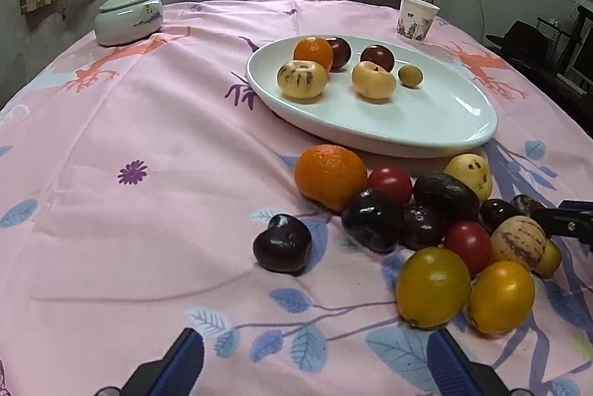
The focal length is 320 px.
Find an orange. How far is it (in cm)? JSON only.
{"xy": [330, 174], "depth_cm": 18.0}
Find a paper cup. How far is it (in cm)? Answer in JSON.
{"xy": [417, 14], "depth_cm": 43.3}
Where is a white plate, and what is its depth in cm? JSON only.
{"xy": [444, 117], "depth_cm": 30.1}
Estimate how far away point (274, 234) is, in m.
0.166
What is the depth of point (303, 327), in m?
0.155
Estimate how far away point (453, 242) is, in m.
0.176
